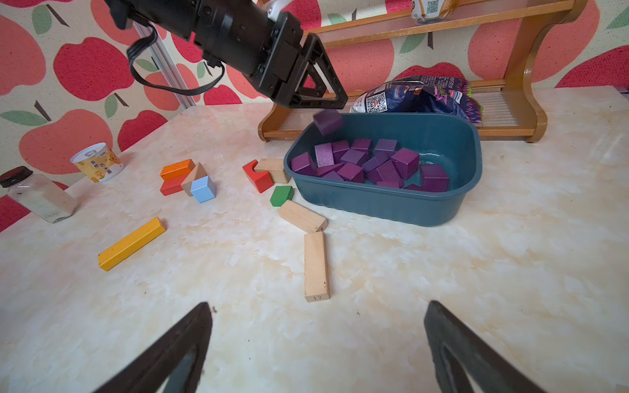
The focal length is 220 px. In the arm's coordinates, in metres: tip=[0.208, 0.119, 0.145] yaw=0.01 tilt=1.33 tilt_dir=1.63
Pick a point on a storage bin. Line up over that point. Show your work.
Storage bin: pixel (391, 204)
Where the gripper would land: (351, 385)
Error right in the picture ≈ 0.068 m
Error up in the picture ≈ 0.146 m
Picture right, in the arm's axes = (cos(yaw), sin(yaw)) = (cos(0.01), sin(0.01)) = (1.000, 0.010)
Picture up, in the arm's axes = (-sin(yaw), cos(yaw)) = (-0.010, 1.000)
Move = error right · picture right + error up · picture up = 0.068 · (1.000, 0.010) + 0.146 · (-0.010, 1.000) = (0.067, 0.147) m
Target = tip + move = (0.208, 0.119) + (0.067, 0.147) = (0.275, 0.266) m
Length of the move = √(0.067² + 0.147²) = 0.162 m
Lined up to begin with (within 0.02 m)? 0.162 ≥ 0.02, so no
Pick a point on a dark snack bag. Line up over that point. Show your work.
Dark snack bag: pixel (419, 93)
Where the gripper would land: (351, 385)
Error right in the picture ≈ 0.153 m
Error up in the picture ≈ 0.319 m
Picture right, in the arm's axes = (cos(yaw), sin(yaw)) = (cos(0.01), sin(0.01)) = (1.000, 0.010)
Picture up, in the arm's axes = (-sin(yaw), cos(yaw)) = (-0.010, 1.000)
Move = error right · picture right + error up · picture up = 0.153 · (1.000, 0.010) + 0.319 · (-0.010, 1.000) = (0.150, 0.321) m
Target = tip + move = (0.208, 0.119) + (0.150, 0.321) = (0.358, 0.440) m
Length of the move = √(0.150² + 0.321²) = 0.354 m
Lined up to begin with (within 0.02 m)? 0.354 ≥ 0.02, so no
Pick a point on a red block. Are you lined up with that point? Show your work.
Red block: pixel (257, 175)
Where the gripper would land: (351, 385)
Error right in the picture ≈ -0.126 m
Error up in the picture ≈ 0.258 m
Picture right, in the arm's axes = (cos(yaw), sin(yaw)) = (cos(0.01), sin(0.01)) = (1.000, 0.010)
Picture up, in the arm's axes = (-sin(yaw), cos(yaw)) = (-0.010, 1.000)
Move = error right · picture right + error up · picture up = -0.126 · (1.000, 0.010) + 0.258 · (-0.010, 1.000) = (-0.129, 0.257) m
Target = tip + move = (0.208, 0.119) + (-0.129, 0.257) = (0.079, 0.376) m
Length of the move = √((-0.129)² + 0.257²) = 0.288 m
Lined up (within 0.02 m)? 0.288 ≥ 0.02, so no
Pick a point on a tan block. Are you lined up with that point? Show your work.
Tan block: pixel (302, 216)
Where the gripper would land: (351, 385)
Error right in the picture ≈ -0.046 m
Error up in the picture ≈ 0.169 m
Picture right, in the arm's axes = (cos(yaw), sin(yaw)) = (cos(0.01), sin(0.01)) = (1.000, 0.010)
Picture up, in the arm's axes = (-sin(yaw), cos(yaw)) = (-0.010, 1.000)
Move = error right · picture right + error up · picture up = -0.046 · (1.000, 0.010) + 0.169 · (-0.010, 1.000) = (-0.048, 0.169) m
Target = tip + move = (0.208, 0.119) + (-0.048, 0.169) = (0.160, 0.288) m
Length of the move = √((-0.048)² + 0.169²) = 0.176 m
Lined up (within 0.02 m)? 0.176 ≥ 0.02, so no
